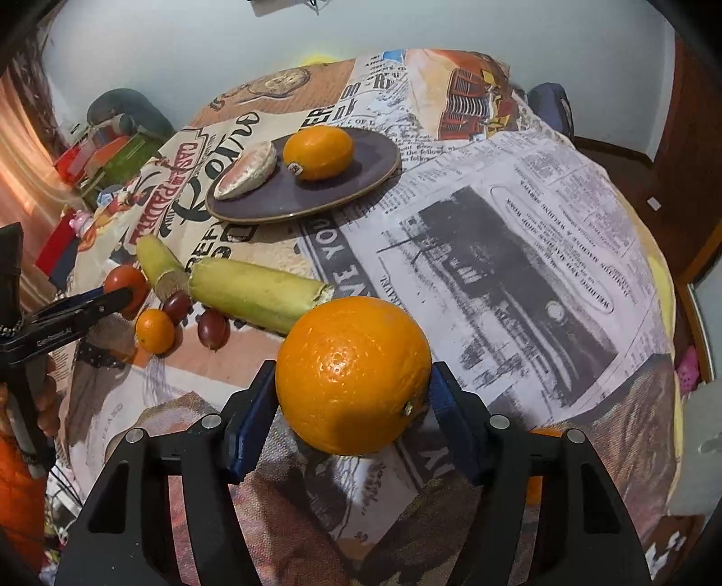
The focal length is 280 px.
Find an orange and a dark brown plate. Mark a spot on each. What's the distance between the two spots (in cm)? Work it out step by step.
Orange: at (354, 361), depth: about 9.1 cm
Dark brown plate: at (282, 198), depth: about 23.3 cm
Offset in the image plane: about 12.7 cm
Depth offset = 23.3 - 9.1 = 14.2 cm
Distance = sqrt(offset in the image plane^2 + depth offset^2) = sqrt(12.7^2 + 14.2^2) = 19.1 cm
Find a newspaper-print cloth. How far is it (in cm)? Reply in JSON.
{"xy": [532, 279], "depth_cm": 14.9}
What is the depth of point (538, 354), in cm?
12.5
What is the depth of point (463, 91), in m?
0.290
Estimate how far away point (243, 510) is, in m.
0.105
